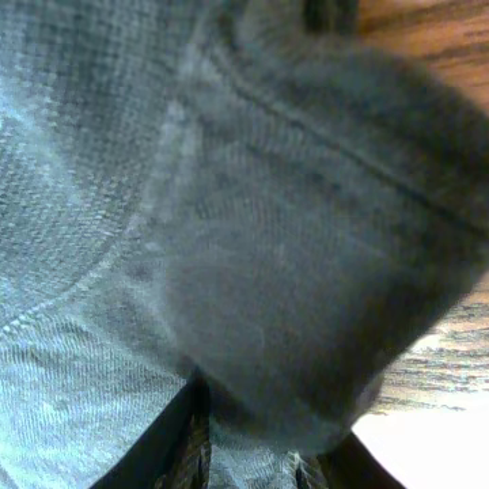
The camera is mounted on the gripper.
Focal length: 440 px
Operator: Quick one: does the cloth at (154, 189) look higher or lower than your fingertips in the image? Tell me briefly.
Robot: In the image, the cloth at (154, 189) appears higher than the fingertips.
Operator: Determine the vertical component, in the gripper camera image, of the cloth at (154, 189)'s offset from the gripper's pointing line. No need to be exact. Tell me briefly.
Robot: 5 cm up in the tool frame.
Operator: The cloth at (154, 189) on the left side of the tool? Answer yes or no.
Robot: Yes
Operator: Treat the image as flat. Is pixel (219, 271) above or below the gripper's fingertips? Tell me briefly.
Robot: Pixel (219, 271) appears above the gripper's fingertips in the image.
